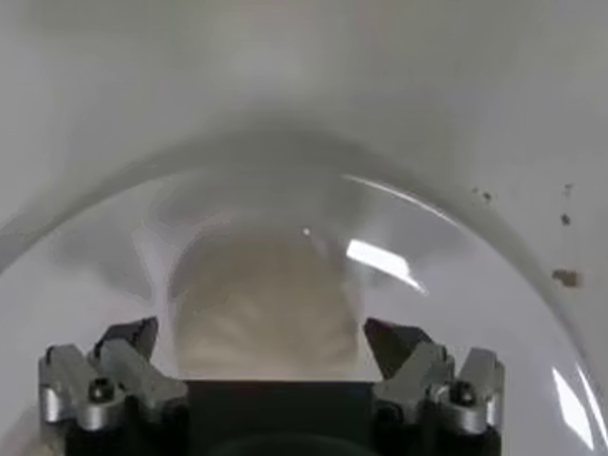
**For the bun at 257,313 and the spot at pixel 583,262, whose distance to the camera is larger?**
the spot at pixel 583,262

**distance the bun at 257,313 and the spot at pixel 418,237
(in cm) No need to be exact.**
8cm

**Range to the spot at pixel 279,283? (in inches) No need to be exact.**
10in

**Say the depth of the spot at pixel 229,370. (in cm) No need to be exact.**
26cm

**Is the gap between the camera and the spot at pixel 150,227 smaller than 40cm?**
yep

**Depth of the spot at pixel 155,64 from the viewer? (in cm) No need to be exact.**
26cm

